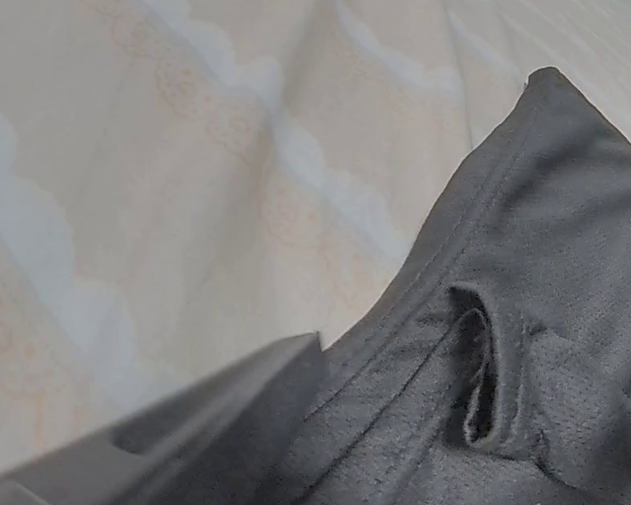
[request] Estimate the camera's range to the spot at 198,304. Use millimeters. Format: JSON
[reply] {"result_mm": 101}
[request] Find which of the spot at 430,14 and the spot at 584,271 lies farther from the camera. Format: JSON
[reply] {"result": "spot at 430,14"}
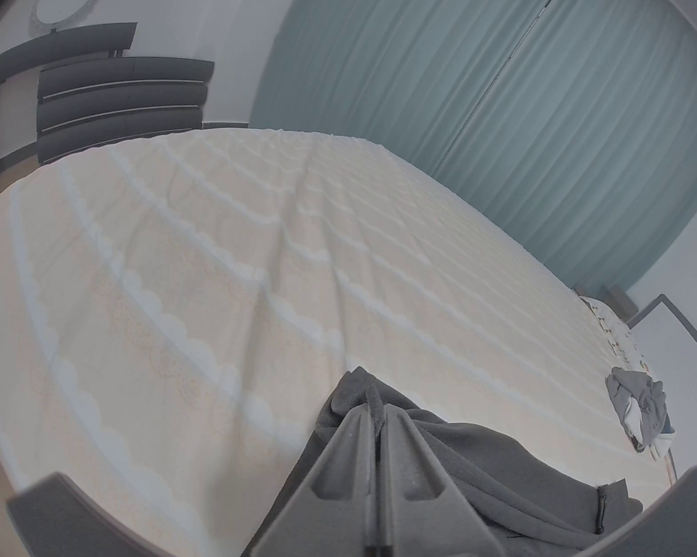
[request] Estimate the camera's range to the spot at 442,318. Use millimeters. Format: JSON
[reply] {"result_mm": 265}
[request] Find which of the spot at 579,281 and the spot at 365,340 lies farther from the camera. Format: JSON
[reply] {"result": "spot at 579,281"}
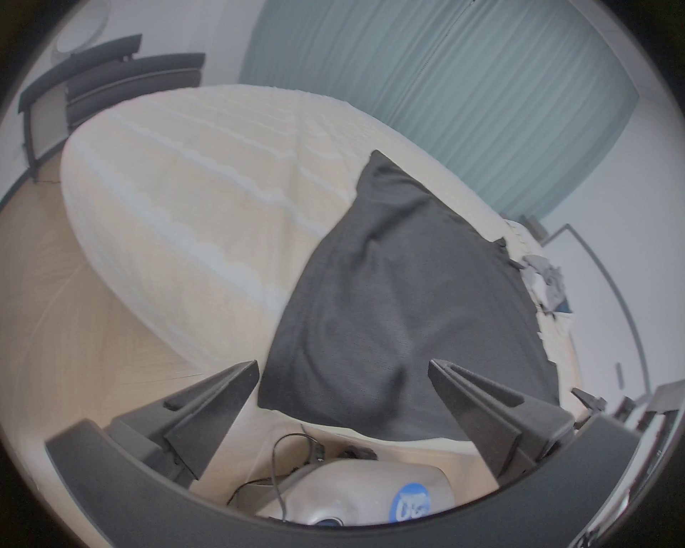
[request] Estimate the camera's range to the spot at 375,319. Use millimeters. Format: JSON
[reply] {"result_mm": 130}
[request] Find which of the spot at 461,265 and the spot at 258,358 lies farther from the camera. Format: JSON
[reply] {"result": "spot at 461,265"}
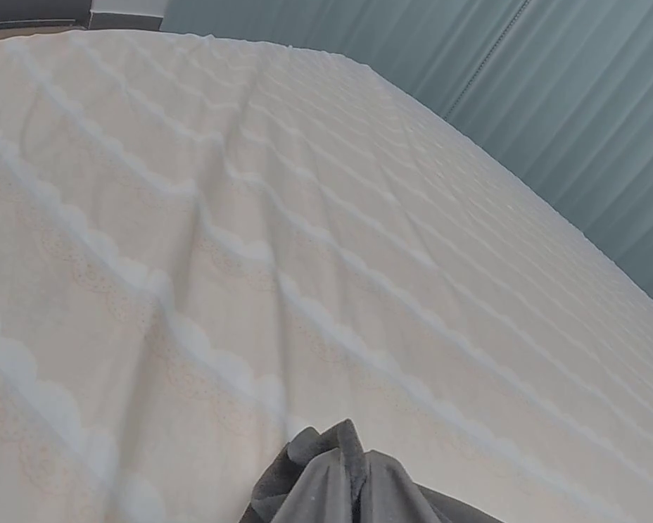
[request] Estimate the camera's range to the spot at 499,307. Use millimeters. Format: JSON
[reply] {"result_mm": 368}
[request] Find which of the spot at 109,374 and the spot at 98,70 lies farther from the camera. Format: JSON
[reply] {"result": "spot at 98,70"}
